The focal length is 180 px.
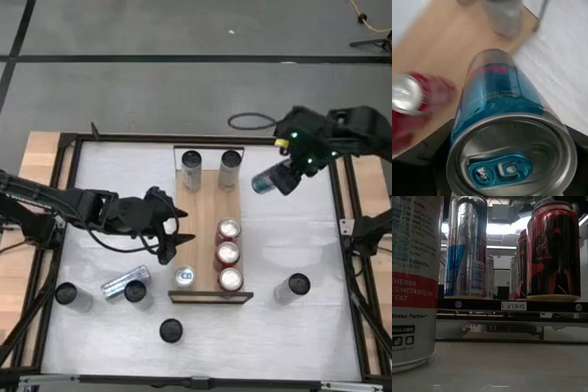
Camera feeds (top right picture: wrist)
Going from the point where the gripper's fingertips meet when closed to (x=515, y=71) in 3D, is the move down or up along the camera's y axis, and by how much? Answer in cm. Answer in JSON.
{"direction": "up", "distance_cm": 3.5}

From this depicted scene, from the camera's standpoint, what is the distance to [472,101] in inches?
3.06

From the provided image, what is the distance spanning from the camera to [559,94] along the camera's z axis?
37.3 centimetres

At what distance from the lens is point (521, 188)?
73mm

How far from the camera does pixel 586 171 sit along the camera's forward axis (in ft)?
0.220

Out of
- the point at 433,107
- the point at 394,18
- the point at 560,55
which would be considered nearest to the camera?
the point at 433,107

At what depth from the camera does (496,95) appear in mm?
74

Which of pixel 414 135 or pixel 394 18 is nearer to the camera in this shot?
pixel 414 135

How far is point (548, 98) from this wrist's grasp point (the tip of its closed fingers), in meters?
0.293

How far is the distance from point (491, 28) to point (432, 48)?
0.140 m

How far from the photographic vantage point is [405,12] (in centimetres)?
42.1

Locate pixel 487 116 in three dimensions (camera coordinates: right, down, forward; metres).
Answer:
(-0.001, 0.007, 0.064)

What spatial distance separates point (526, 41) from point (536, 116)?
34.6 centimetres

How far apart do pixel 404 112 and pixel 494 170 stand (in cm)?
22.4

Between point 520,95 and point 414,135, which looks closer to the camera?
point 520,95

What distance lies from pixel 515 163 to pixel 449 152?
0.026 meters

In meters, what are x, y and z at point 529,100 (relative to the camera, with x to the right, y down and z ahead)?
(0.016, 0.001, 0.071)

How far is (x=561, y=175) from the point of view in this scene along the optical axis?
0.072 meters

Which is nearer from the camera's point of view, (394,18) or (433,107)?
(433,107)

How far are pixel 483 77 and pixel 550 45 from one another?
318 mm

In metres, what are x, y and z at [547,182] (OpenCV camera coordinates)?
(0.024, 0.035, 0.073)

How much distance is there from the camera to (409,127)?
11.53 inches

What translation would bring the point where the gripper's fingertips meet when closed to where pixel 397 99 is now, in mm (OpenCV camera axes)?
(-144, -16, 143)

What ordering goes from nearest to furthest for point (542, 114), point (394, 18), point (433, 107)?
point (542, 114), point (433, 107), point (394, 18)

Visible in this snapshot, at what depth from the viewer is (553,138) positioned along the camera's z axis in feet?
0.219

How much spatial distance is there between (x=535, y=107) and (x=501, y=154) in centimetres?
2.2

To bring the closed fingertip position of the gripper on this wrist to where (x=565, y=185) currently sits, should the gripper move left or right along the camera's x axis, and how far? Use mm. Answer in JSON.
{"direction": "right", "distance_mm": 21}
